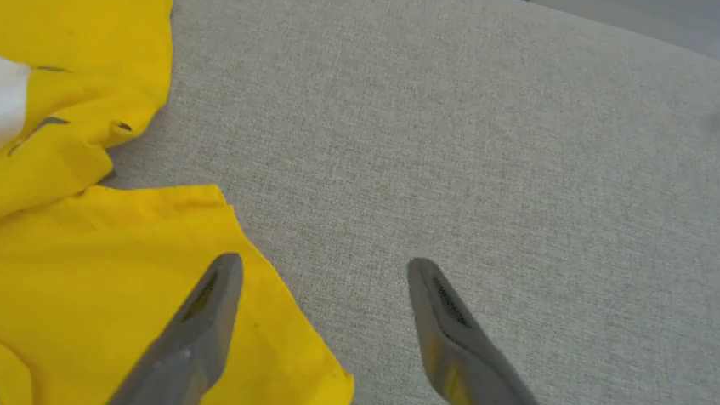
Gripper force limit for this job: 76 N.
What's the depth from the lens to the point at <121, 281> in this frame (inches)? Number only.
5.2
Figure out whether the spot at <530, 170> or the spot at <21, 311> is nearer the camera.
spot at <21, 311>
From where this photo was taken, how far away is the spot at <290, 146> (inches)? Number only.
7.1
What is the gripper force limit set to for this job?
The gripper force limit is 76 N.
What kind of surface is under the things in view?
It is a plain grey surface with a fine, woven-looking texture.
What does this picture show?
A gripper's two dark fingers are held over a bright yellow piece of fabric, part of it bunched up with a white patch, lying on a grey surface.
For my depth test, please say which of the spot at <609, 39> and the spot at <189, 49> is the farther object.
spot at <609, 39>
